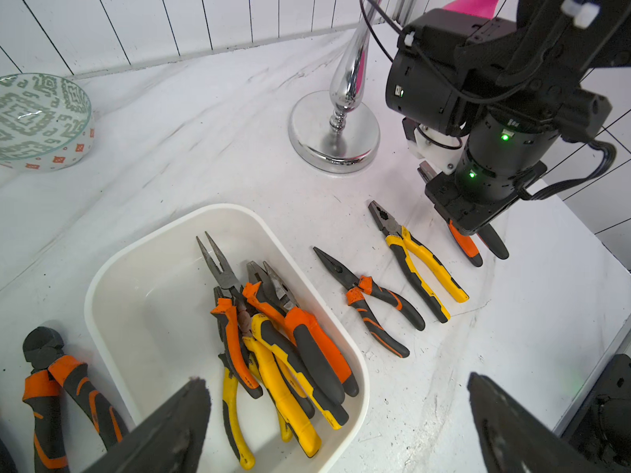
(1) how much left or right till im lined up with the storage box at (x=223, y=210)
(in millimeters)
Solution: 112 millimeters left
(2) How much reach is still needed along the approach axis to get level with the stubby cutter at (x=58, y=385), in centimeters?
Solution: 9.3 centimeters
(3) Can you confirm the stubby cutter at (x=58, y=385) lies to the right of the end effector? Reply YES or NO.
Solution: NO
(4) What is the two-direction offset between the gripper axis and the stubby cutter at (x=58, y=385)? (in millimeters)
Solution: 245 millimeters left and 129 millimeters down
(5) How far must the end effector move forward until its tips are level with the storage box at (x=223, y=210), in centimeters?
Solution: 19.4 centimeters
